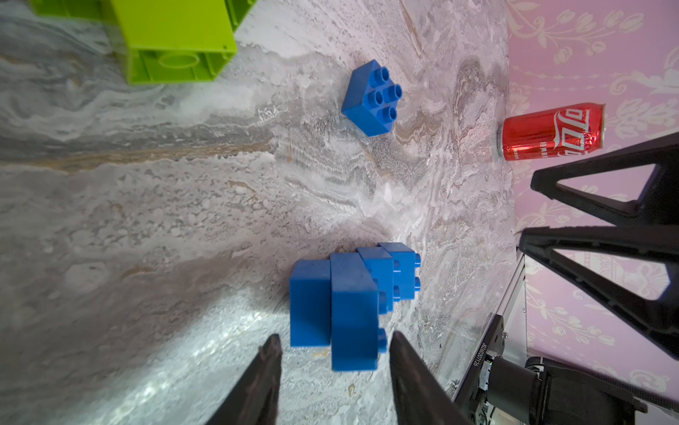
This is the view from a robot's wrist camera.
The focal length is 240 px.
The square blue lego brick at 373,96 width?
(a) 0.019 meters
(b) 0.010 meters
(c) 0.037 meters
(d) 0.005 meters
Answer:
c
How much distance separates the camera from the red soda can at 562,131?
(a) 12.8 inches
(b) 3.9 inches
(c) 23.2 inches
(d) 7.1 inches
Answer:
a
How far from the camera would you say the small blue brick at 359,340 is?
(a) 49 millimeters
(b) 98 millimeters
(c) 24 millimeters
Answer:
b
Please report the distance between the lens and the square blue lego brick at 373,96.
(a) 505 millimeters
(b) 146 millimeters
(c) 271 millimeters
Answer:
b
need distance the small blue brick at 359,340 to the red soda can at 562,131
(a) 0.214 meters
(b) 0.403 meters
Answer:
b
